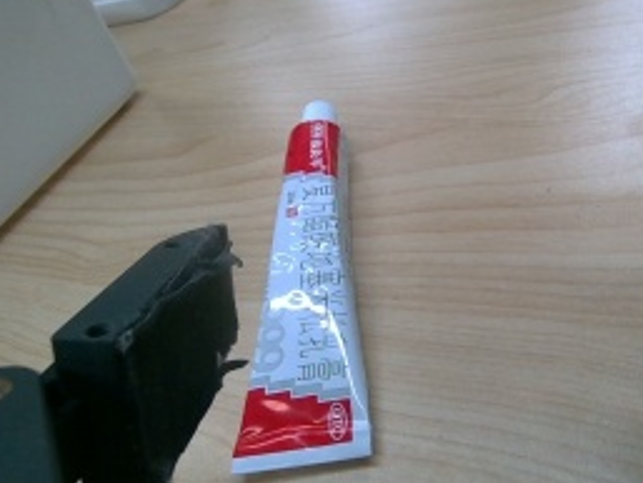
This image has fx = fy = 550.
the tube seen at [308, 289] further than 0.09 m from cam
Reply YES or NO.
YES
For the spot at pixel [251, 369] and the spot at pixel [288, 83], which is farther from the camera?
the spot at pixel [288, 83]
Tell me the distance from the camera to the spot at pixel [313, 121]. (Unit: m)
roughly 0.202 m
please estimate depth for the spot at pixel [329, 281]
(Unit: m)
roughly 0.152 m
The spot at pixel [641, 151] is how far from the camera? (Unit: m)
roughly 0.161 m
